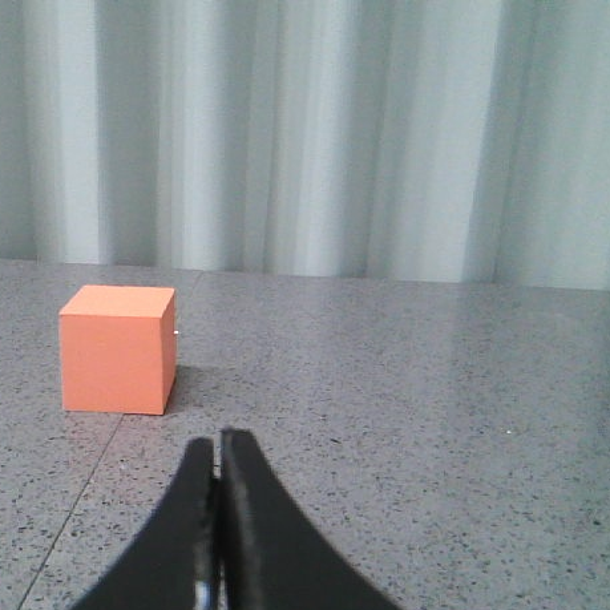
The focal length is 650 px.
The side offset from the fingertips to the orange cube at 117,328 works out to 5.8 centimetres left.
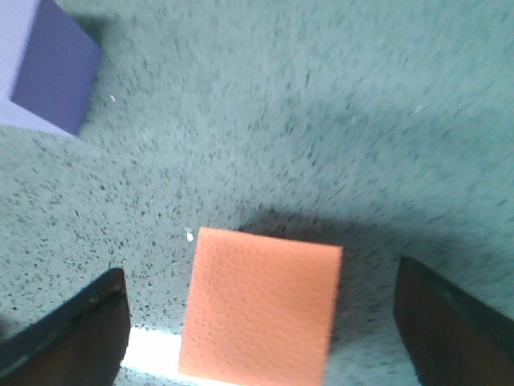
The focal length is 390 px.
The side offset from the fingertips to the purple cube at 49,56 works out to 11.2 centimetres left.
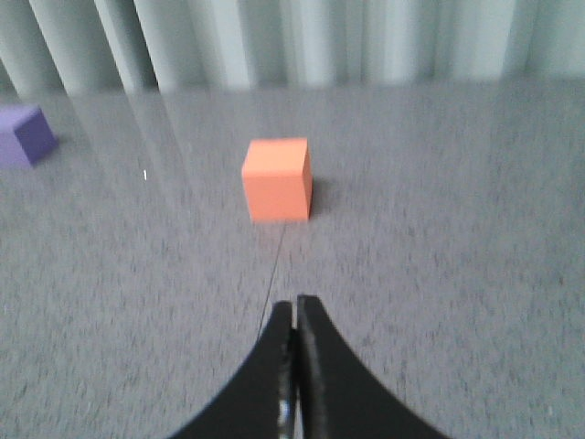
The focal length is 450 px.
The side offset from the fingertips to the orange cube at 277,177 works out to 1.7 centimetres left.
